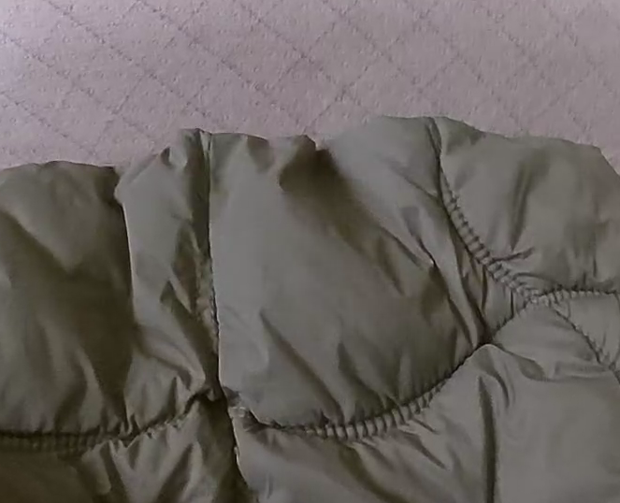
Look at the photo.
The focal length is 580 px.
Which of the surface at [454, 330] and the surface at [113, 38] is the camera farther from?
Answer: surface at [113, 38]
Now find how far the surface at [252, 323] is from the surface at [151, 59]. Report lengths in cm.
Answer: 27.1
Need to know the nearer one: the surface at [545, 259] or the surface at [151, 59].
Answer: surface at [545, 259]
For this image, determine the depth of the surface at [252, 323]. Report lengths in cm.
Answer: 12.8
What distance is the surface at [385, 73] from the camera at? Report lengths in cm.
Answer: 35.4
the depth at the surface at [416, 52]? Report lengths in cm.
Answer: 35.0
